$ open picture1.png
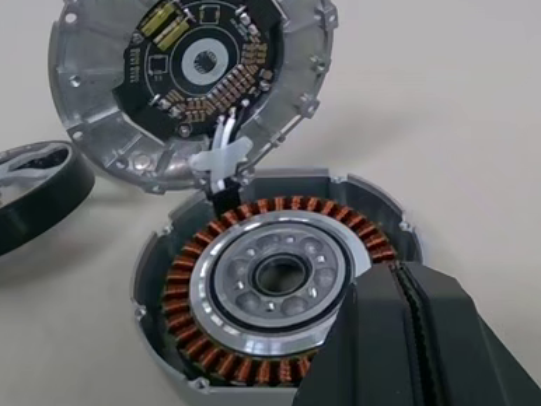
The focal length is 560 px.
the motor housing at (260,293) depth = 17 cm
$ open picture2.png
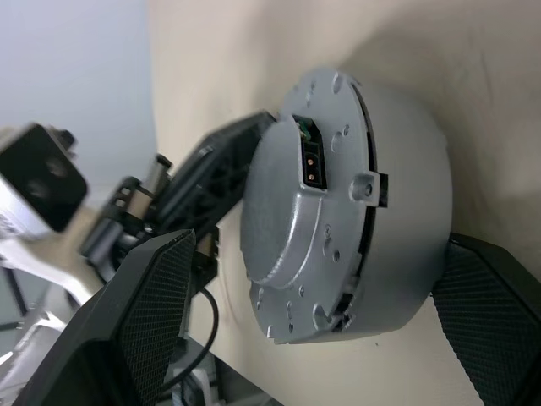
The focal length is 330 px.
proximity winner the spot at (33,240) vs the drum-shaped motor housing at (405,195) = the drum-shaped motor housing at (405,195)
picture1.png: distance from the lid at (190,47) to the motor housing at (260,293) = 8 cm
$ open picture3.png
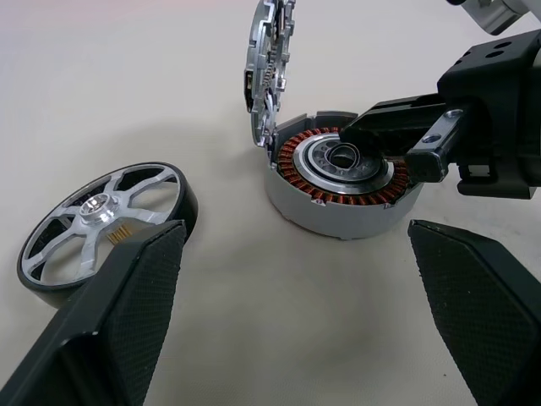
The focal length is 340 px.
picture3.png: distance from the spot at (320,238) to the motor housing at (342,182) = 3 cm
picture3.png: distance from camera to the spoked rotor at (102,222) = 17 cm
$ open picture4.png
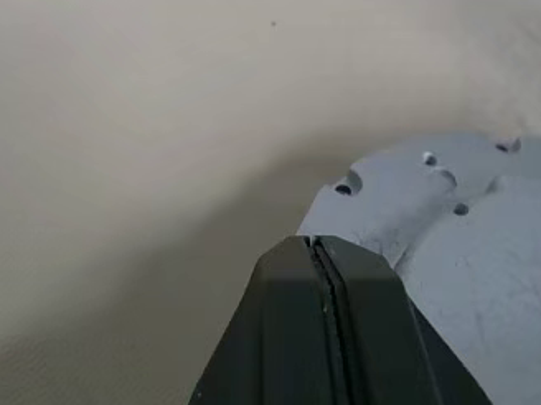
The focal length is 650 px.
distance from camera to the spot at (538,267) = 10 cm
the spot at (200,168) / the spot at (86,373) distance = 4 cm
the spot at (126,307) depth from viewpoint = 11 cm
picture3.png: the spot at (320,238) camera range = 18 cm
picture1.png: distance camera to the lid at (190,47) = 17 cm
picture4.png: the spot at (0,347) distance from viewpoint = 10 cm
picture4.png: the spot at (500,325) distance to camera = 10 cm
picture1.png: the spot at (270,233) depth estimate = 19 cm
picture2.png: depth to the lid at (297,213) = 9 cm
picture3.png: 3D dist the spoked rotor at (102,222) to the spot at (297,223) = 10 cm
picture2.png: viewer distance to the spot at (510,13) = 8 cm
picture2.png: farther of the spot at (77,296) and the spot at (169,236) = the spot at (77,296)
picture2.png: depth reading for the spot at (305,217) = 9 cm
